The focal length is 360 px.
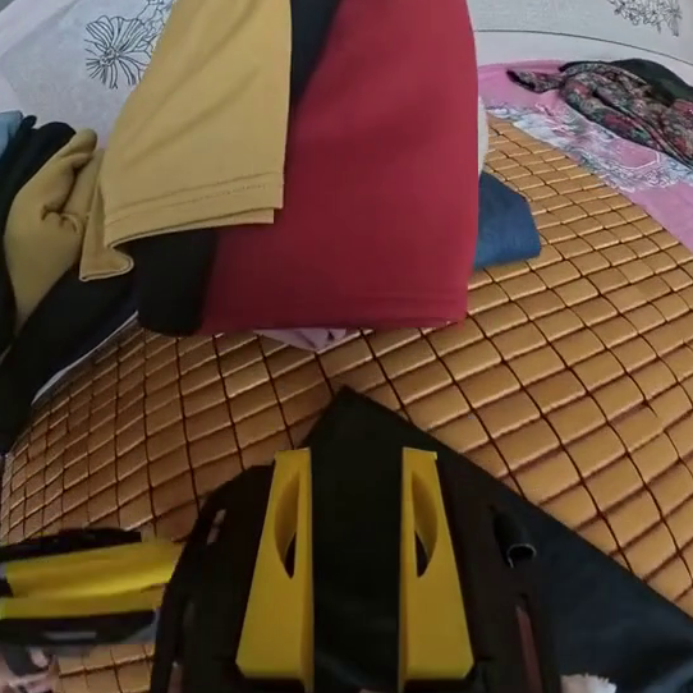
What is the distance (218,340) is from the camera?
0.275 meters

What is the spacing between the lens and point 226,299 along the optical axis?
16.1 centimetres

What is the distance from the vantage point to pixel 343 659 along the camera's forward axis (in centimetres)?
11.3

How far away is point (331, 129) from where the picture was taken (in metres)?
0.137

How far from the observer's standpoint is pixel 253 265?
0.154m

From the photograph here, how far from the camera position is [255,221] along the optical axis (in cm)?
14.5

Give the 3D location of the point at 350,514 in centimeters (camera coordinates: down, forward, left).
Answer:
(7.8, 15.4, -0.2)

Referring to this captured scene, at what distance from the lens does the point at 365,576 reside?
135 millimetres

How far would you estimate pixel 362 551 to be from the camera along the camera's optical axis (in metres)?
0.142

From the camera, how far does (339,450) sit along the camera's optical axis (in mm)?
176
